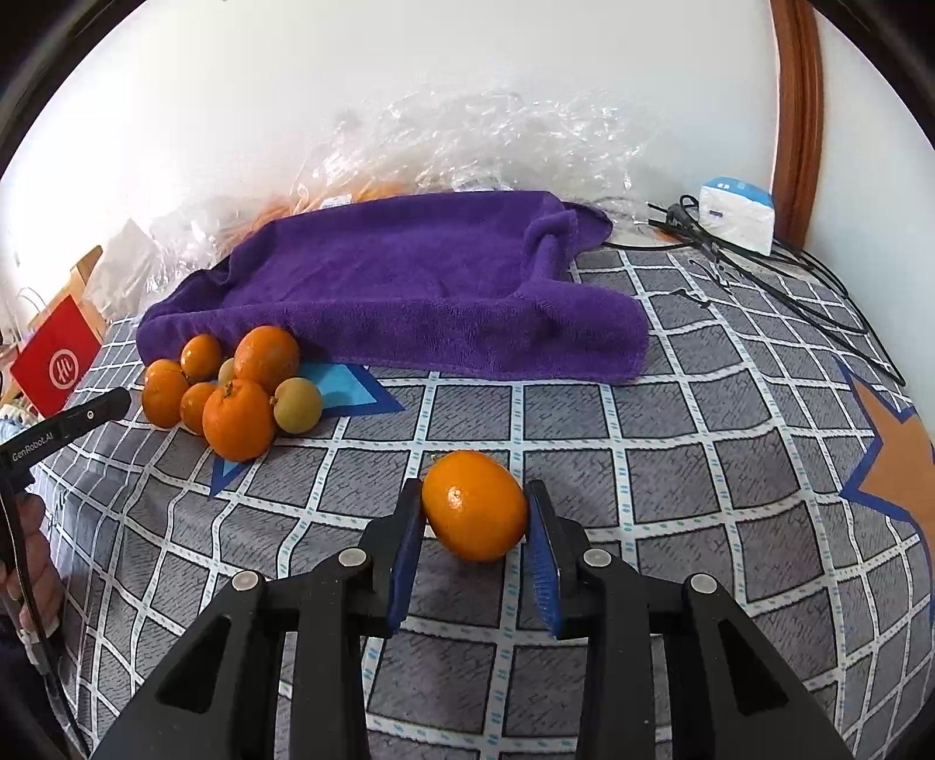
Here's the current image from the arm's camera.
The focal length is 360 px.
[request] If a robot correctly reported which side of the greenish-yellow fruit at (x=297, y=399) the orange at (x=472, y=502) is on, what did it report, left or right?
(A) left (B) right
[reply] B
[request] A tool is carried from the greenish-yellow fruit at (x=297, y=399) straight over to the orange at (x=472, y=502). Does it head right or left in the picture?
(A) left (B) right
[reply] B
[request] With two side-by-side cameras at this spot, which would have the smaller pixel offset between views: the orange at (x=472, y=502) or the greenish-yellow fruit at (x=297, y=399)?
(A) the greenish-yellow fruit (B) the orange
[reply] A
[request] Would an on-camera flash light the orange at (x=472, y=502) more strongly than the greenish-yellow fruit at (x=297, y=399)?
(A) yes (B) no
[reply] A
